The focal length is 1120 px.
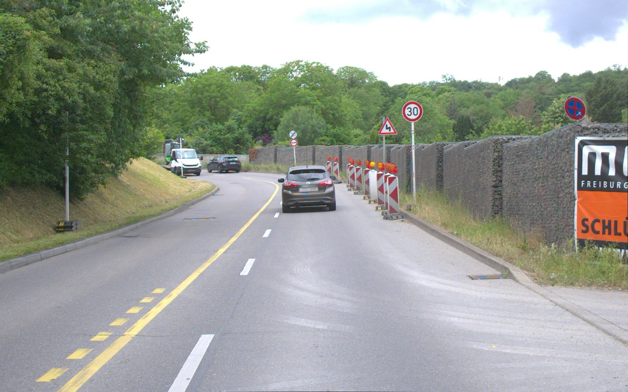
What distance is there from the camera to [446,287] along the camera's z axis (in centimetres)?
1444

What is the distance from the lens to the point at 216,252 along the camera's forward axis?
2154 cm

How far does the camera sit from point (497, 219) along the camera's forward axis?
21.5 m

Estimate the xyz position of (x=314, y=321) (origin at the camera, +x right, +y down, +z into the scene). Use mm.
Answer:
(28, 1323, 11512)

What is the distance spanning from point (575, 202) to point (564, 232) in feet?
3.35

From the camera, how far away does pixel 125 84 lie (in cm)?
2728

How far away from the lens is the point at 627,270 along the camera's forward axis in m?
14.2

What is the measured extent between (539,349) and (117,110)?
1878 cm

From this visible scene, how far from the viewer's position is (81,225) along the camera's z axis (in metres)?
27.5

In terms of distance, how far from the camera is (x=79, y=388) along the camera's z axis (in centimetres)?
800

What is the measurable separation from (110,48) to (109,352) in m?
19.1

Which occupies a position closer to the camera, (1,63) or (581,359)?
(581,359)

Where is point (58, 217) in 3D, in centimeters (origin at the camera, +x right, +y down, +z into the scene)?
(-644, 65, 2851)

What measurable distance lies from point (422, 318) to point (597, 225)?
4776 millimetres

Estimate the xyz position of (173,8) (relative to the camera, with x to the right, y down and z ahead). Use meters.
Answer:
(-3.87, -5.10, 31.24)

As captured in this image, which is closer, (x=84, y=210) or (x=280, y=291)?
(x=280, y=291)

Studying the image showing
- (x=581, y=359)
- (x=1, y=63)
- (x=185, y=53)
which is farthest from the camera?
(x=185, y=53)

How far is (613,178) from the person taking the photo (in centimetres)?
1523

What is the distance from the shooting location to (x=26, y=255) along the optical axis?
19.0 meters

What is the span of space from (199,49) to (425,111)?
268 inches

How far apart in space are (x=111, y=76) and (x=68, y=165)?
475 cm

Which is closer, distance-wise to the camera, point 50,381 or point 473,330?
point 50,381

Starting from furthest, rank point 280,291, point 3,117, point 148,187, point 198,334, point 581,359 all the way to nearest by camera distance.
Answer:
point 148,187 > point 3,117 > point 280,291 > point 198,334 > point 581,359
